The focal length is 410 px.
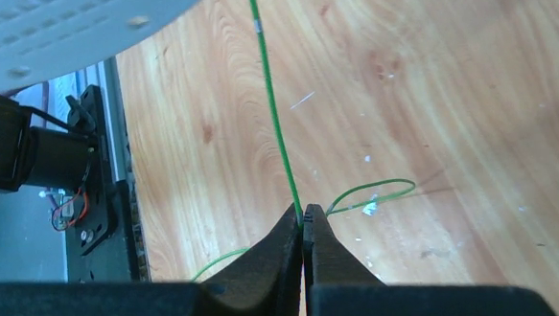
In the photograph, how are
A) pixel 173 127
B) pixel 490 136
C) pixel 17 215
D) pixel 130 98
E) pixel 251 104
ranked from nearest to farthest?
pixel 490 136 → pixel 251 104 → pixel 173 127 → pixel 130 98 → pixel 17 215

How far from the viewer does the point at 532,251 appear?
17.2 centimetres

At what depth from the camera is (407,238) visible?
21.5 centimetres

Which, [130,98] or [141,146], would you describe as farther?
[130,98]

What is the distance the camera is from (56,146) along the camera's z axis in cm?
45.4

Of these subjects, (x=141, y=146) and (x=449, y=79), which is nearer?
(x=449, y=79)

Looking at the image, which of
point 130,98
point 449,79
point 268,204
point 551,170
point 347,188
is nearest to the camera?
point 551,170

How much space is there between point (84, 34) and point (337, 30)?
0.211 meters

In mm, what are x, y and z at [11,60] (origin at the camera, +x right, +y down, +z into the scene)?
(-57, -21, 95)

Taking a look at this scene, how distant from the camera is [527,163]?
0.180 metres

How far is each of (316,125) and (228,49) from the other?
0.131m

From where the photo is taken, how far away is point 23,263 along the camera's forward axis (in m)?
0.590

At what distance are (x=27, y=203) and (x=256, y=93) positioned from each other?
1.551 ft

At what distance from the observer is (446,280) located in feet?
0.646

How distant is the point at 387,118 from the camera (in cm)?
23.8

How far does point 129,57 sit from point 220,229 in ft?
0.879

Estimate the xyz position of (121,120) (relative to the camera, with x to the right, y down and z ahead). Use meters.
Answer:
(-0.175, -0.042, 0.482)

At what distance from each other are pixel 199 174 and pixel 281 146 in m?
0.095

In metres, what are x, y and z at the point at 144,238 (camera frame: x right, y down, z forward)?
(-0.125, 0.076, 0.400)

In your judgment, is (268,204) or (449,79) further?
(268,204)

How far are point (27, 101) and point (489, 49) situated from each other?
0.683 m

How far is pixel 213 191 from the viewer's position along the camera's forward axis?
0.340 m

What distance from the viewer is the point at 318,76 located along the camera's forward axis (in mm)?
281
